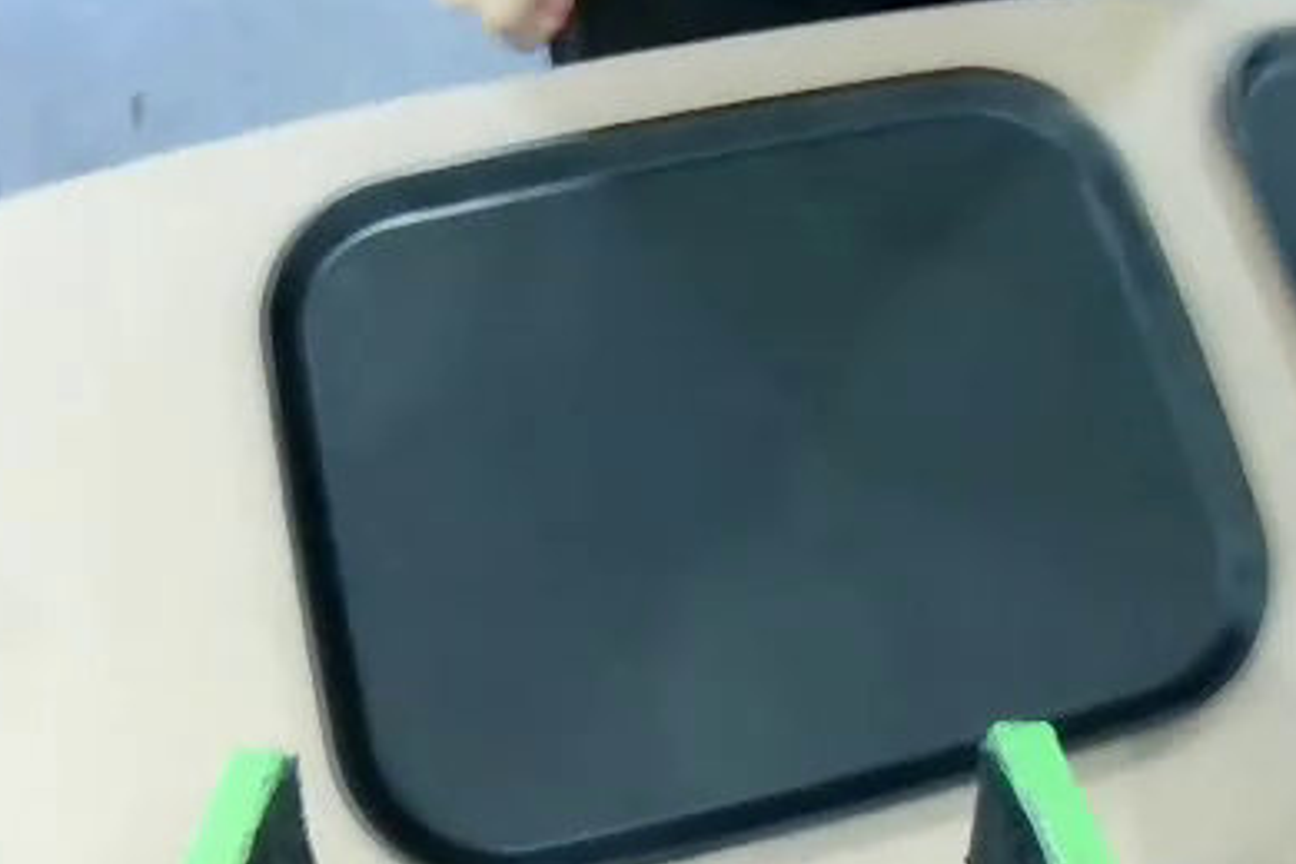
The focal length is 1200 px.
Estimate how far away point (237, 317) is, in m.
0.446
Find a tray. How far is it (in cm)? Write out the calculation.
Position in the image: (749, 450)
Edges: (674, 118), (835, 811)
Apparent size = sqrt((835 - 674)^2 + (811 - 118)^2) = 711 px
Actual size: about 26.6 cm
Depth = focal length * actual size / apparent size = 1200 * 26.6 / 711 = 44.9 cm
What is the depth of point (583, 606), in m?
0.413
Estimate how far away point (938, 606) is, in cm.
41.5
